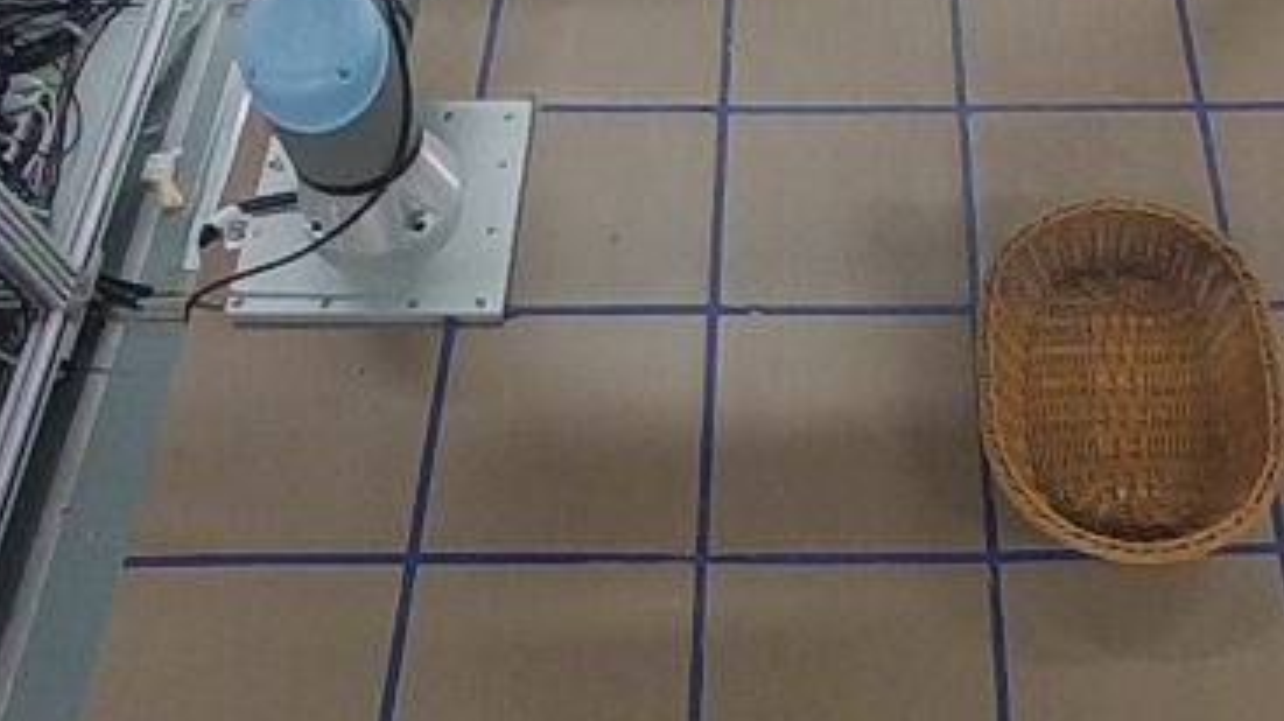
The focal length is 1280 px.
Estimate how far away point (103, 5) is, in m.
2.264
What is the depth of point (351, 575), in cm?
105.7
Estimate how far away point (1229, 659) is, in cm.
102.0
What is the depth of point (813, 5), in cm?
137.6
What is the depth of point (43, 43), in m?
2.211
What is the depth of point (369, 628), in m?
1.035
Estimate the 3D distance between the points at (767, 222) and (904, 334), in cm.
18.1
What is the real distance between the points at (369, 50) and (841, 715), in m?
0.649
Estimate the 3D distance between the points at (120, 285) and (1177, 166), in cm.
176.1
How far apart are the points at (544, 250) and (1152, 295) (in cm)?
57.0
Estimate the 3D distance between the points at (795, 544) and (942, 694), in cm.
17.2
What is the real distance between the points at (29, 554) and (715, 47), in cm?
138.7
